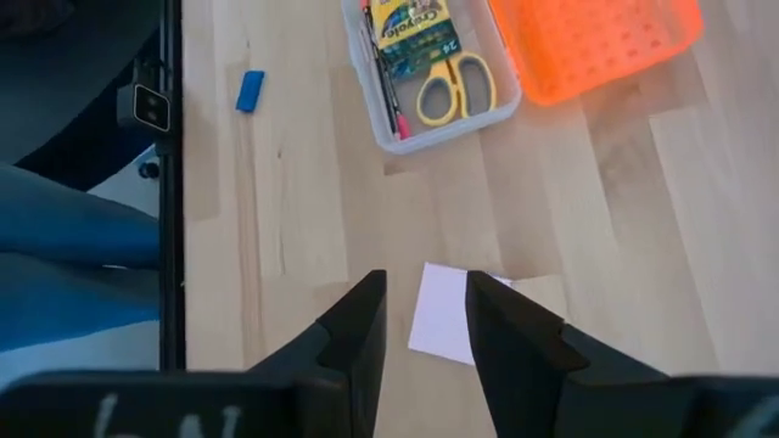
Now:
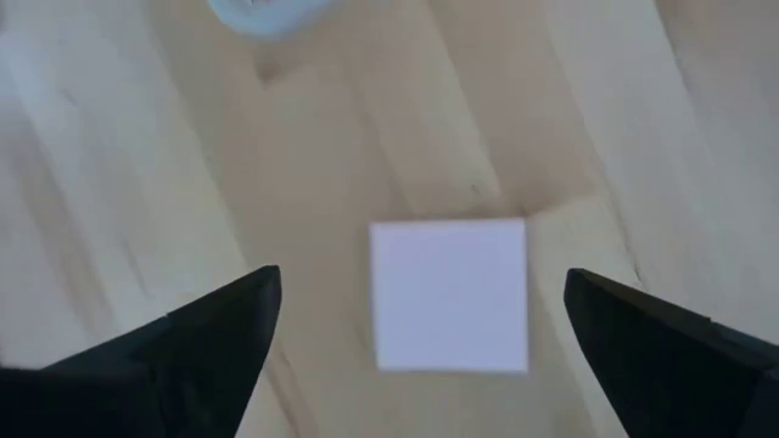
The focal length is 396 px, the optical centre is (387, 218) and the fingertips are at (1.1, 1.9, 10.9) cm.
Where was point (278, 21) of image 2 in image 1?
[405, 149]
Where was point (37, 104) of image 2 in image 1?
[260, 156]
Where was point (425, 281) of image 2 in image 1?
[446, 302]
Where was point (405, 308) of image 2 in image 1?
[431, 315]
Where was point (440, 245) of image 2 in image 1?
[460, 284]
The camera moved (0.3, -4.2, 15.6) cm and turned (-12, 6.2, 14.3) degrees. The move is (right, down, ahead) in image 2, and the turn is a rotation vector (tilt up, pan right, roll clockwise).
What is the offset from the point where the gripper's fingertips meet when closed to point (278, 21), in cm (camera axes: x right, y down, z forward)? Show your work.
Match in image 1: (405, 149)
Lens distortion: small
With the camera's turn undone = (405, 149) rotated by (12, -6.2, -14.3) degrees = (333, 62)
Shift in x = 333 − 278 = 55 px
Pixels from centre = 333 − 387 = -54 px
Depth = (focal length × move right − pixels from centre × move ahead) ÷ shift = (396 × 0.3 − (-54) × 15.6) ÷ 55 = (118.8 − (-842.4)) ÷ 55 = 961.2 ÷ 55 = 17.5 cm
Right of the camera = (x − centre x) × depth ÷ focal length = (278 − 387) × 17.5 ÷ 396 = -4.8 cm
Down from the camera = (y − centre y) × depth ÷ focal length = (21 − 218) × 17.5 ÷ 396 = -8.7 cm
From the fingertips = (right, down, depth) − fingertips = (-4.8, -8.7, 17.5) − (1.1, 1.9, 10.9) = (-5.9, -10.6, 6.6) cm
Between the fingers? no
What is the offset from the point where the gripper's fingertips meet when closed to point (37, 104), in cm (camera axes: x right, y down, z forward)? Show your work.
Match in image 1: (260, 156)
Lens distortion: small
With the camera's turn undone = (260, 156) rotated by (12, -6.2, -14.3) degrees = (180, 106)
Shift in x = 180 − 37 = 143 px
Pixels from centre = 180 − 387 = -207 px
Depth = (focal length × move right − pixels from centre × move ahead) ÷ shift = (396 × 0.3 − (-207) × 15.6) ÷ 143 = (118.8 − (-3229.2)) ÷ 143 = 3348 ÷ 143 = 23.4 cm
Right of the camera ≈ -21.0 cm
Down from the camera ≈ -6.9 cm
From the fingertips = (right, down, depth) − fingertips = (-21.0, -6.9, 23.4) − (1.1, 1.9, 10.9) = (-22.1, -8.8, 12.5) cm
Between the fingers? no
